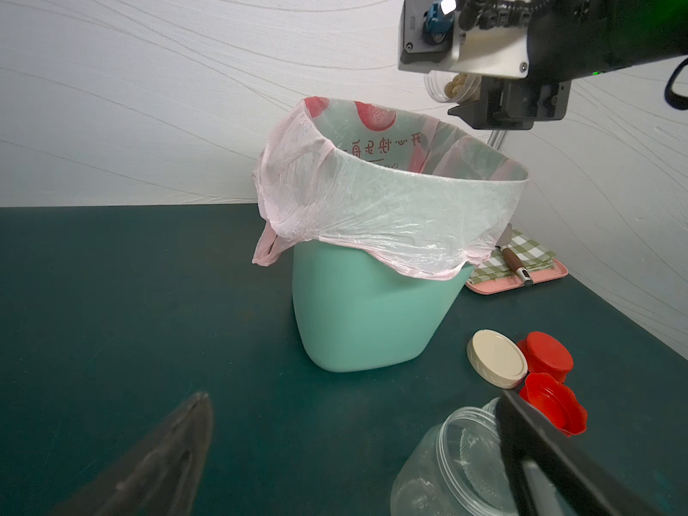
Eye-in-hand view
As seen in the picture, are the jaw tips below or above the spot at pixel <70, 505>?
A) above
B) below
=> A
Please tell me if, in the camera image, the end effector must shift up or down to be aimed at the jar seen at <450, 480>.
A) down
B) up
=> A
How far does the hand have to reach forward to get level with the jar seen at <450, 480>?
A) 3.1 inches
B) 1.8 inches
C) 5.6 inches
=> B
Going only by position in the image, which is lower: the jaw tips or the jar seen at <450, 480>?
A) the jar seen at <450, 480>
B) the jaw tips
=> A
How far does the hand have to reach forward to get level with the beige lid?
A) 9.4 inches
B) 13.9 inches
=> A
